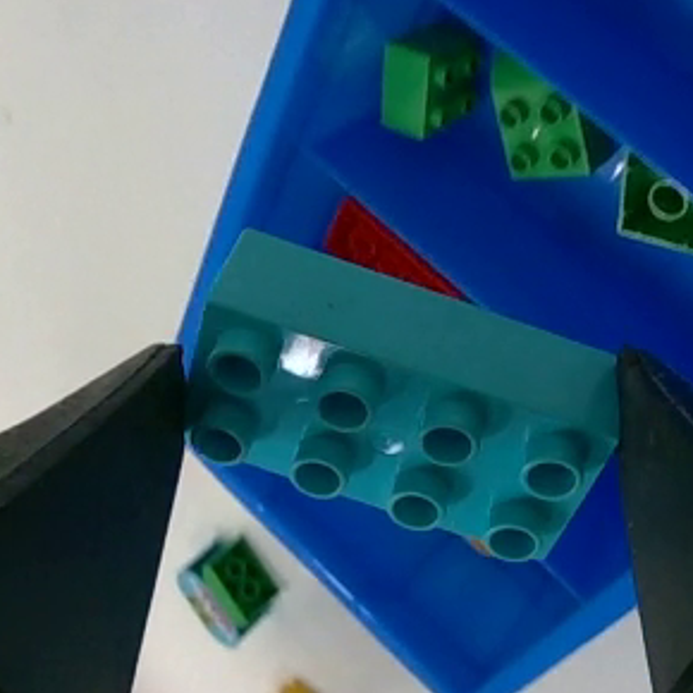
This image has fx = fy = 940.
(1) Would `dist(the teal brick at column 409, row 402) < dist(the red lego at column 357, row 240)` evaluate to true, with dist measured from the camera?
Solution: Yes.
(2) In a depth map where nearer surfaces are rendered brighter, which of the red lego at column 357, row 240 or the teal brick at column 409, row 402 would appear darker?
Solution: The red lego.
